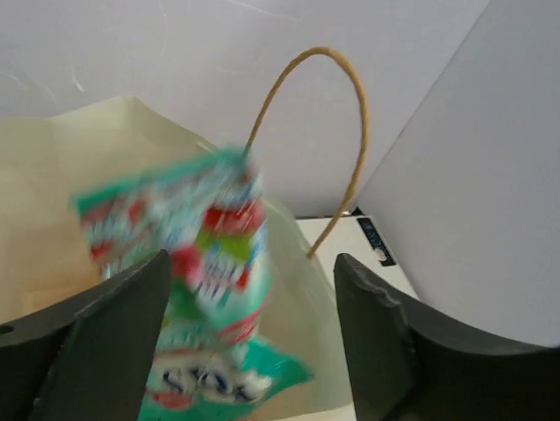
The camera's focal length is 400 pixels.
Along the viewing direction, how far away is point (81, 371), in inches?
3.1 in
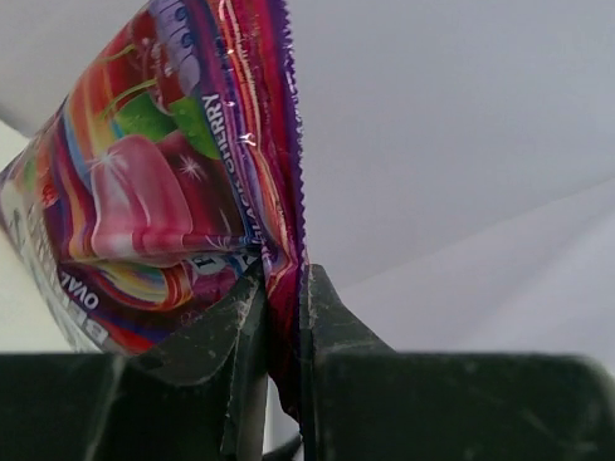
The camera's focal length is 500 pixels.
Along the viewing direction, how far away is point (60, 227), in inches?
6.8 in
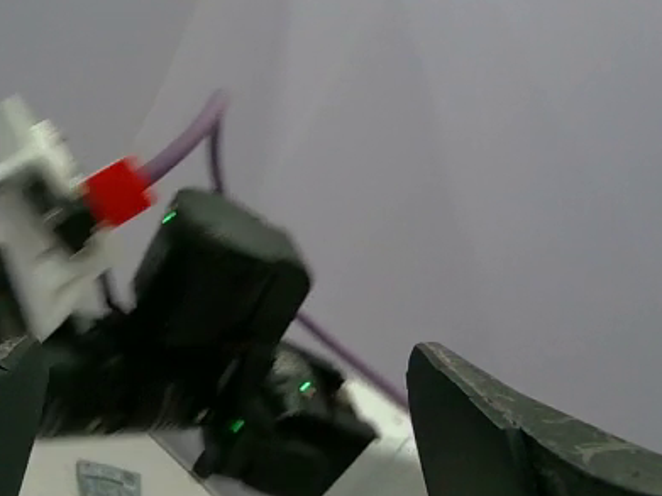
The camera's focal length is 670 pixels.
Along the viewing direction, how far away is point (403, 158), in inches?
33.8 in
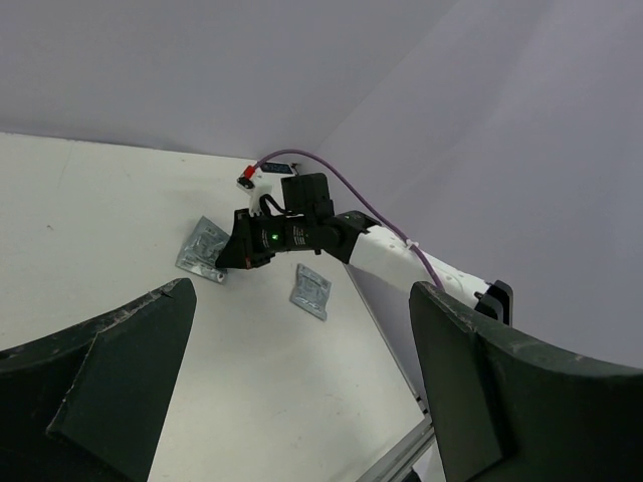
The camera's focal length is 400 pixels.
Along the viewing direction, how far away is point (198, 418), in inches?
21.6 in
